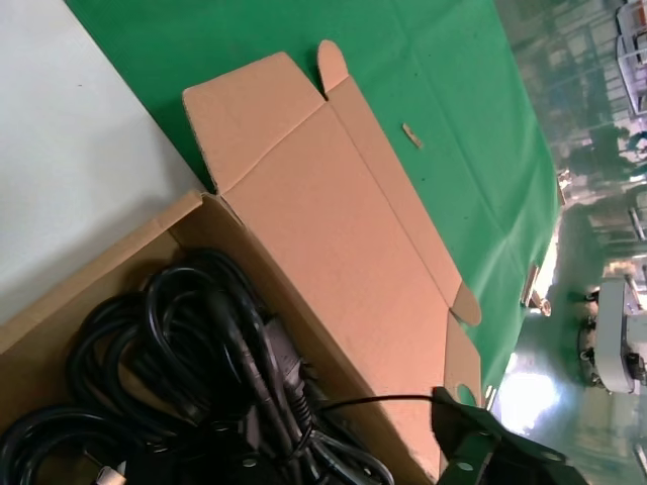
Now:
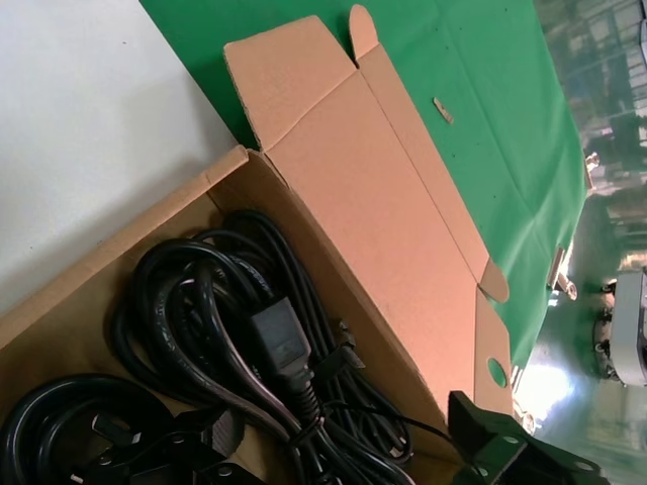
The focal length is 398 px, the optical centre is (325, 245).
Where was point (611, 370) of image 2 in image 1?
[596, 378]
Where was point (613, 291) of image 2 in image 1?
[596, 299]
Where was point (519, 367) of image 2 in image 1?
[492, 386]
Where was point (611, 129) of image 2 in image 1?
[590, 140]
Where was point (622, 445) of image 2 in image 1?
[609, 452]
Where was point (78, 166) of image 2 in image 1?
[33, 211]
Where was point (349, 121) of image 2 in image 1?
[313, 155]
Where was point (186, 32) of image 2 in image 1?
[148, 73]
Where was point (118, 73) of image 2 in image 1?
[77, 117]
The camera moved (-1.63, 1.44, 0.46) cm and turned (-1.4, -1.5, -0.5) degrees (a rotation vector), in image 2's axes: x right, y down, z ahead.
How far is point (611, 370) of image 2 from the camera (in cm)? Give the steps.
Match in image 1: (596, 378)
Lens distortion: small
With the camera's turn undone = (596, 378) rotated by (1.4, 1.5, 0.5) degrees = (608, 372)
Disparity in x = 608 - 611 = -3 px, too small to triangulate
Depth by eye: about 287.1 cm
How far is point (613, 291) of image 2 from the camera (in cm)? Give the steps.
Match in image 1: (596, 299)
Lens distortion: small
With the camera's turn undone = (596, 299) rotated by (1.4, 1.5, 0.5) degrees = (610, 292)
Disparity in x = 610 - 613 = -3 px, too small to triangulate
Depth by eye: about 305.3 cm
